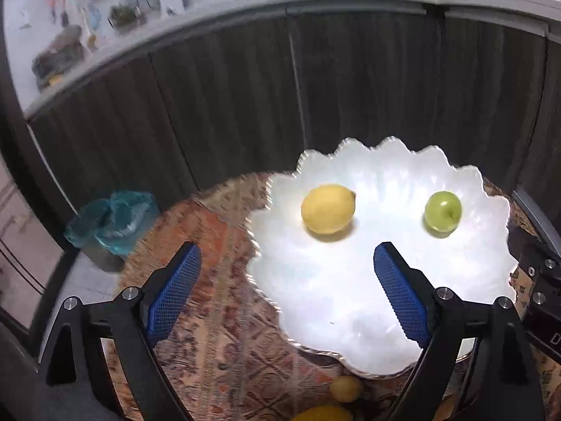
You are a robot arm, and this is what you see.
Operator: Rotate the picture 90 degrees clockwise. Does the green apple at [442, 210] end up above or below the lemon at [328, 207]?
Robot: Below
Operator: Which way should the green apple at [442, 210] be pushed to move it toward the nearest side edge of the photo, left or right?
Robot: Right
